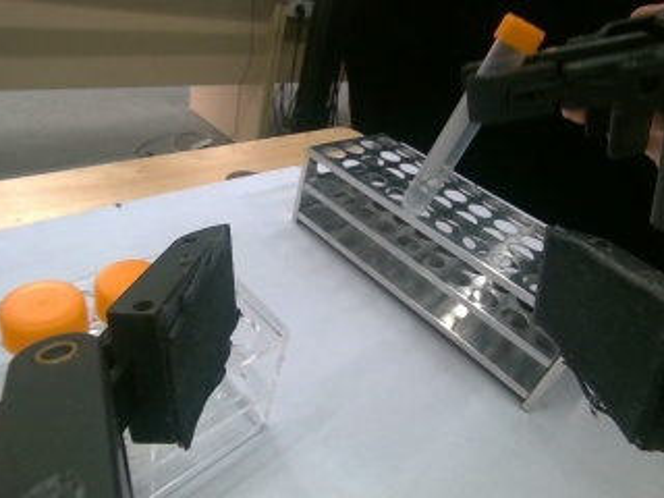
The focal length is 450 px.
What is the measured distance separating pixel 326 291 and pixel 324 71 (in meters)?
1.298

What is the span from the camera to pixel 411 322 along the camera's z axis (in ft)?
1.100

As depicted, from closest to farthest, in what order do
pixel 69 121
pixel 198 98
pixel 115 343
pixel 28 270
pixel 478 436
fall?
pixel 115 343 → pixel 478 436 → pixel 28 270 → pixel 69 121 → pixel 198 98

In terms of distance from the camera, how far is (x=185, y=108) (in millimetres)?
2308

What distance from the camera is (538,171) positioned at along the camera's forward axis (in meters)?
1.115

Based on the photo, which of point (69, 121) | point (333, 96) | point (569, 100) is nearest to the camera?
point (569, 100)

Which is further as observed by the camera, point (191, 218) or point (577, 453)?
point (191, 218)

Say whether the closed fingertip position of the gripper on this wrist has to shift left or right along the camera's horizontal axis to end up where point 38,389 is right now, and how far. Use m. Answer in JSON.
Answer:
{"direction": "left", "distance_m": 0.049}

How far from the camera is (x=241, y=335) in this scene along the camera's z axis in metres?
0.199

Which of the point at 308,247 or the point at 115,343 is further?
the point at 308,247

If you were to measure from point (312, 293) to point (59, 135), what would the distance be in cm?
191.0

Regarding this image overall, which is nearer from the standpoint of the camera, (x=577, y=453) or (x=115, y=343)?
(x=115, y=343)

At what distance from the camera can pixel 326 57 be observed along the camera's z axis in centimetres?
145.7

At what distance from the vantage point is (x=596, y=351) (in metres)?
0.081

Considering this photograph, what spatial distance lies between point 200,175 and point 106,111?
1.949 m

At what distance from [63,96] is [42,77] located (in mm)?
929

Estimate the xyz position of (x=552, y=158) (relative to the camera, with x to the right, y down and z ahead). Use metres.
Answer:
(0.537, -0.219, 1.080)

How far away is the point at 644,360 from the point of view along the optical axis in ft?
0.228

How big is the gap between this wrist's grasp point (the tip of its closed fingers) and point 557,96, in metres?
0.153

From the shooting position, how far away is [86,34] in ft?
4.336

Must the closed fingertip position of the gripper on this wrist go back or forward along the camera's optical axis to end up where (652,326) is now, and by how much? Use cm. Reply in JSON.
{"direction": "back", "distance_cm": 4.5}

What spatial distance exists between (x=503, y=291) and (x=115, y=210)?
0.991 feet

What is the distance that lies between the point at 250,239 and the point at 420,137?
1.086m

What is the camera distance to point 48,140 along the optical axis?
1.783 m

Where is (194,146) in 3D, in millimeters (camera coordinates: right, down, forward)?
(-602, -449, 1978)

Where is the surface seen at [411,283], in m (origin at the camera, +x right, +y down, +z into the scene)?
(0.061, 0.026, 0.340)

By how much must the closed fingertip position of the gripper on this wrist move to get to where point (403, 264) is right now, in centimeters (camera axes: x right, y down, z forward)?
(4.4, 0.5, 23.6)
